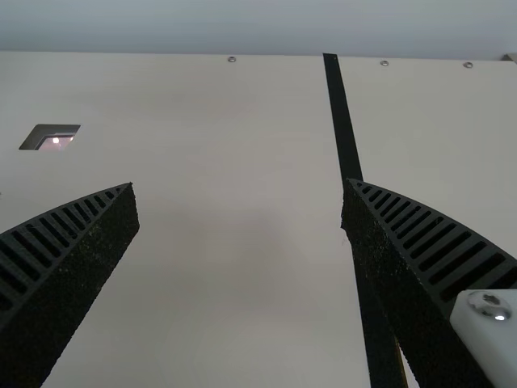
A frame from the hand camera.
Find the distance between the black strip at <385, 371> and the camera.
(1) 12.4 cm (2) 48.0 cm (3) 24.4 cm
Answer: 3
